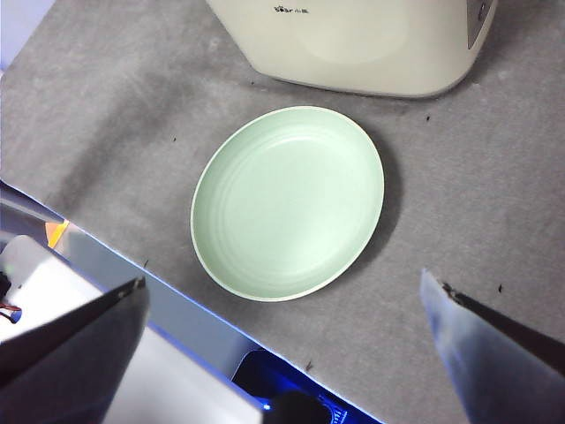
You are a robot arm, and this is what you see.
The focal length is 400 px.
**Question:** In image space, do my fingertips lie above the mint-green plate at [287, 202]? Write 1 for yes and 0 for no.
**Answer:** 0

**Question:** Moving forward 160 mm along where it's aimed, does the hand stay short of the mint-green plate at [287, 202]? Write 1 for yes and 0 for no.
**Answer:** 1

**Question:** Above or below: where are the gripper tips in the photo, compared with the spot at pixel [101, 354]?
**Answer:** above

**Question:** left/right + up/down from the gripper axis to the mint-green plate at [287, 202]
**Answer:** 1 mm to the left / 62 mm down

